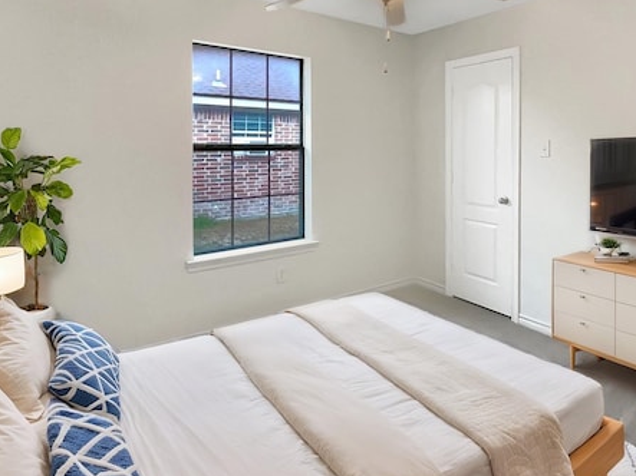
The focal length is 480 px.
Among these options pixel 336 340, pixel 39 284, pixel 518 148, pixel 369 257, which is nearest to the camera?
pixel 336 340

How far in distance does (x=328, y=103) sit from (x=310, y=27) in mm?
630

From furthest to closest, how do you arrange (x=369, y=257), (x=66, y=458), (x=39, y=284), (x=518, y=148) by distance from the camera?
1. (x=369, y=257)
2. (x=518, y=148)
3. (x=39, y=284)
4. (x=66, y=458)

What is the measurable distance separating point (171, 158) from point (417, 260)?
2682mm

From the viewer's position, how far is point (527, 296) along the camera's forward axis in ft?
12.6

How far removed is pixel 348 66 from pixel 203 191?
67.9 inches

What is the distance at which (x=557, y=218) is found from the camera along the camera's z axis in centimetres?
354

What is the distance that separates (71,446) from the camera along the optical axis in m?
1.32

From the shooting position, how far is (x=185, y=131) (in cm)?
361

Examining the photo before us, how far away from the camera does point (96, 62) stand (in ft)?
10.7

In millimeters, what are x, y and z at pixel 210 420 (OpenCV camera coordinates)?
(-371, 642, 1722)

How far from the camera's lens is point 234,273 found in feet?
12.9

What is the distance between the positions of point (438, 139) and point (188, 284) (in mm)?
2668

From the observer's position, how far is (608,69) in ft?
10.2

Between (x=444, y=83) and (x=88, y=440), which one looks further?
(x=444, y=83)

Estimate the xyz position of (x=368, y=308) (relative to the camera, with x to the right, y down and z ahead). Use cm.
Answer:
(29, 40, 268)

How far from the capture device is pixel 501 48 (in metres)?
3.84

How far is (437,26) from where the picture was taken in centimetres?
434

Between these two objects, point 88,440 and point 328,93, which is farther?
point 328,93

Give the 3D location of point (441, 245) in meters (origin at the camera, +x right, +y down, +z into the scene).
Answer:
(1.24, 0.08, 4.69)

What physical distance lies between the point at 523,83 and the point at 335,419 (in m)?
3.22

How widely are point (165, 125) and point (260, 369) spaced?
2195mm

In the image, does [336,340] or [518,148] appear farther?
[518,148]
